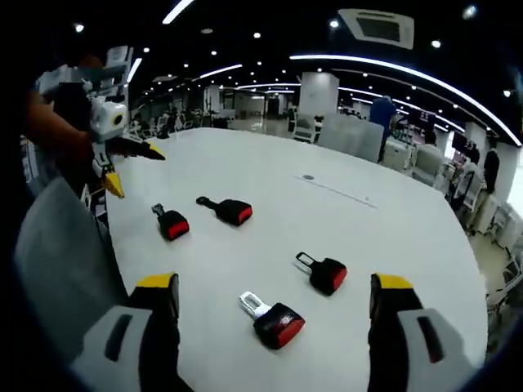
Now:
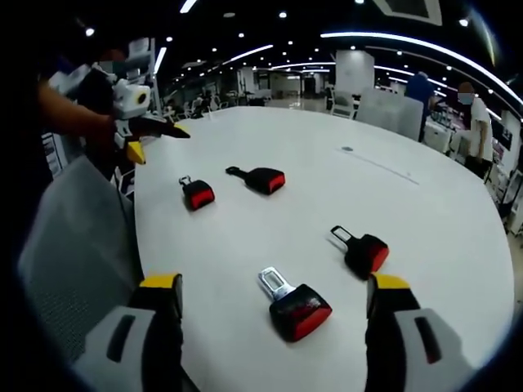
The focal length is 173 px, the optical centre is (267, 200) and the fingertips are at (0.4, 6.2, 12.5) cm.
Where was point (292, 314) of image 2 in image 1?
[273, 327]
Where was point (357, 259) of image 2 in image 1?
[320, 279]
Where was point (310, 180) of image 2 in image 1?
[275, 209]
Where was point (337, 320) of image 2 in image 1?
[310, 330]
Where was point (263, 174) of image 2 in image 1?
[232, 206]
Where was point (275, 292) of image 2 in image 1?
[255, 311]
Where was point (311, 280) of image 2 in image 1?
[283, 299]
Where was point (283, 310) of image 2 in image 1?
[265, 325]
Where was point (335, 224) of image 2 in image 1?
[299, 250]
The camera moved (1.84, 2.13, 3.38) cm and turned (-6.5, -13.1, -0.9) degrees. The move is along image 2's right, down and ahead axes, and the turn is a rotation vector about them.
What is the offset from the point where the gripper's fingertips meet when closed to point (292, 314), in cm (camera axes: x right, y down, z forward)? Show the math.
In image 1: (273, 327)
Lens distortion: too large to triangulate
Estimated depth ≈ 12.7 cm
Right of the camera ≈ 2.2 cm
Down from the camera ≈ 10.0 cm
Offset = (right, down, depth) - fingertips = (2.2, 10.0, 12.7) - (0.4, 6.2, 12.5) = (1.8, 3.8, 0.2) cm
Would the fingertips close on that exact spot? no
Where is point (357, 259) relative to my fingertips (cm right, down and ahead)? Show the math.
In image 1: (320, 279)
Lens distortion: too large to triangulate
Estimated depth ≈ 17.4 cm
Right of the camera ≈ 10.5 cm
Down from the camera ≈ 6.8 cm
Offset = (right, down, depth) - fingertips = (10.5, 6.8, 17.4) - (0.4, 6.2, 12.5) = (10.1, 0.6, 4.9) cm
Would the fingertips close on that exact spot? no
